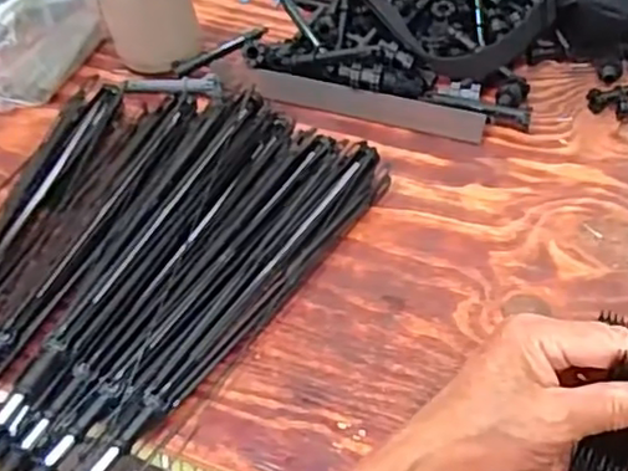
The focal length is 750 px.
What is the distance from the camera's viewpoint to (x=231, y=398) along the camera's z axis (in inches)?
20.36

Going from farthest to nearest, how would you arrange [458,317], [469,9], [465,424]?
[469,9]
[458,317]
[465,424]

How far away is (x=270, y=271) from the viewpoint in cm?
57.2

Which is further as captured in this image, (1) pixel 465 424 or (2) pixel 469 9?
(2) pixel 469 9

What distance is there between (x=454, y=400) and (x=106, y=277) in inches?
11.34

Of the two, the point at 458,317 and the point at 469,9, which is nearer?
the point at 458,317

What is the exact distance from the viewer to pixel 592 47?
0.667 meters

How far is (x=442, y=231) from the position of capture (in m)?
0.584

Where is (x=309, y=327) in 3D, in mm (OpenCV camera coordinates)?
(0, 66, 546)

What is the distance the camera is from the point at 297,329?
54.5 centimetres

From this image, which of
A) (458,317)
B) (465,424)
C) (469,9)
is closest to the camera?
(465,424)

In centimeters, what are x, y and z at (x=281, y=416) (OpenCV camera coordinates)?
(-1.8, 11.9, 50.2)

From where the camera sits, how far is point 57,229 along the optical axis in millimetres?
620

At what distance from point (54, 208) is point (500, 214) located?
0.352 m

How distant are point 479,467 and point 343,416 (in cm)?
15.6

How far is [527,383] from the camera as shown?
353 millimetres

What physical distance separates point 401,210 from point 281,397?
18.2cm

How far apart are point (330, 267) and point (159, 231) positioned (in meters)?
0.126

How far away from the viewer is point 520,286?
54.0 centimetres

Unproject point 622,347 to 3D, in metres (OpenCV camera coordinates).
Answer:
(0.152, 0.055, 0.349)

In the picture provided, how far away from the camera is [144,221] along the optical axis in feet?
1.915

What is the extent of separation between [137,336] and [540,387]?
0.291 meters
